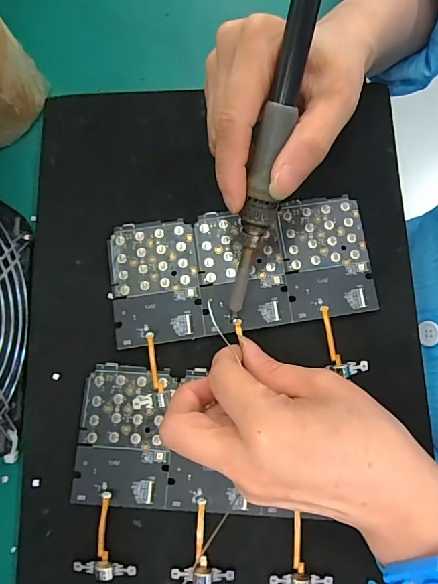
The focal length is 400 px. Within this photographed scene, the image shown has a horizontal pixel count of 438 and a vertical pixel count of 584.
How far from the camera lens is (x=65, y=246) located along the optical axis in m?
0.27

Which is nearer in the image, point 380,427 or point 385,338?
point 380,427

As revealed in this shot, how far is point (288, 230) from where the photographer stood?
0.26 metres

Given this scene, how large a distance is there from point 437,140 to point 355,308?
1014 millimetres

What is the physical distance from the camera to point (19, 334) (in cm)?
25.3

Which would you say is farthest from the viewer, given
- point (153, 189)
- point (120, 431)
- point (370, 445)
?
point (153, 189)

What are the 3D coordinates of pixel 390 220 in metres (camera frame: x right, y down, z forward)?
(0.117, -0.048, 0.260)

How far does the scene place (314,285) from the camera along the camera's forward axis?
9.89 inches

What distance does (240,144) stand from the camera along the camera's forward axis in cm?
18.8

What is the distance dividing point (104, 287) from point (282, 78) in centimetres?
16.5

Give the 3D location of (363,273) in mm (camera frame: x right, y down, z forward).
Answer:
(94, -12, 250)

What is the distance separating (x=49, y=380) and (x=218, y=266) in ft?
0.42

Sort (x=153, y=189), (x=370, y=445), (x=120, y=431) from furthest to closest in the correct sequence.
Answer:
(x=153, y=189) > (x=120, y=431) > (x=370, y=445)

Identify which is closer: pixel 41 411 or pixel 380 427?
pixel 380 427

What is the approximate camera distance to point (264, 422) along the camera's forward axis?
0.17 meters

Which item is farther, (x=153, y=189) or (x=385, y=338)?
(x=153, y=189)

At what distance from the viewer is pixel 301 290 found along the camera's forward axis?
252mm

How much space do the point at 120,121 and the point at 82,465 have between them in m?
0.23

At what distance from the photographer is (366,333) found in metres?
0.25

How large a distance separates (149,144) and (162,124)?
1.7 cm

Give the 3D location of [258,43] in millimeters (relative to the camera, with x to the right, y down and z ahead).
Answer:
(18, -111, 175)

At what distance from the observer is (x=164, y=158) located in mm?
281

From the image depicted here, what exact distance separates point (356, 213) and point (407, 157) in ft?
3.23
